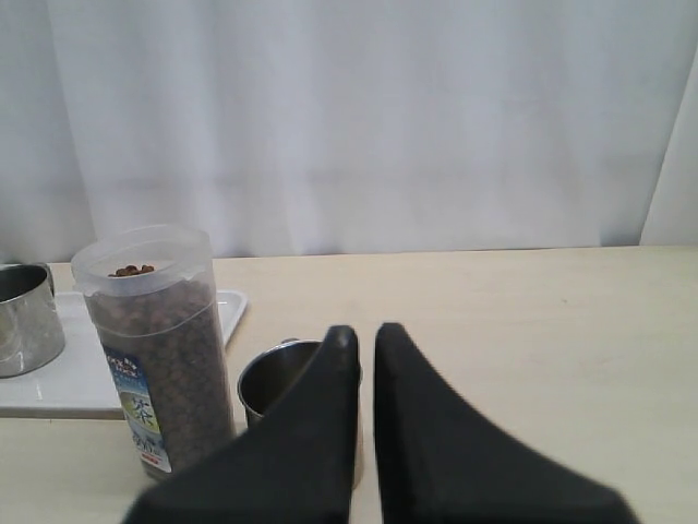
**From the camera, how far is the table mug @ (275, 377)? Tell me briefly.**
About 396 mm from the camera.

**What is the depth value of the spot at pixel (480, 198)? Tell me briefly.**
Close to 689 mm.

**Is the camera closer to the container @ (158, 340) than to the spot at pixel (472, 283)? Yes or no?**
yes

